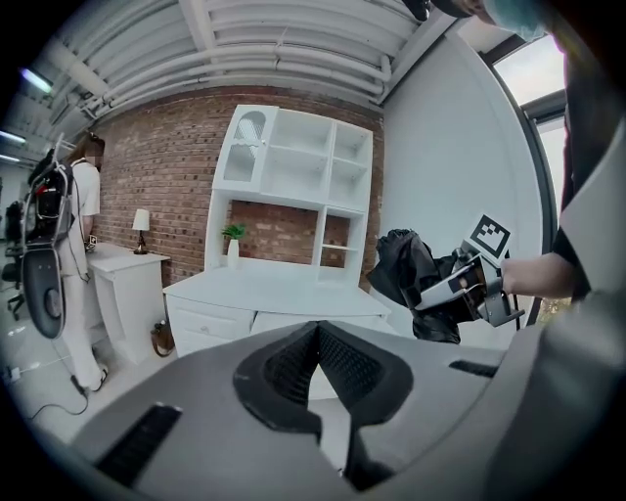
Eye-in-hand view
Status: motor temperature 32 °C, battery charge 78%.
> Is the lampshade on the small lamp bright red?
No, it's white.
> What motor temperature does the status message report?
The status message reports a motor temperature of 32 °C.
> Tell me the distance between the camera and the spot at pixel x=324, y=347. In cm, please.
9.5
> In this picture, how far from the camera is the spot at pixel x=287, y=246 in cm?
119.3
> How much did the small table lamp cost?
The photo can't show what the lamp cost.
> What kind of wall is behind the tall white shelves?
A brick wall.
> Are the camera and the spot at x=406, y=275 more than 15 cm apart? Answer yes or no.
Yes.
